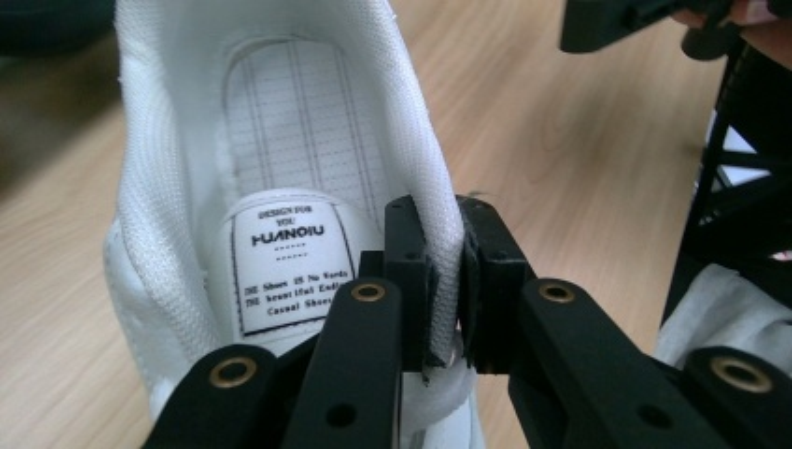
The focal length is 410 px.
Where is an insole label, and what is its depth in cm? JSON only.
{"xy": [290, 246], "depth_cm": 10.8}
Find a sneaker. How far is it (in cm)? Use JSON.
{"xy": [281, 135], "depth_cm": 15.7}
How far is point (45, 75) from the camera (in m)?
0.177
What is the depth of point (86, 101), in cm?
18.0
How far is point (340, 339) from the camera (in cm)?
6.1
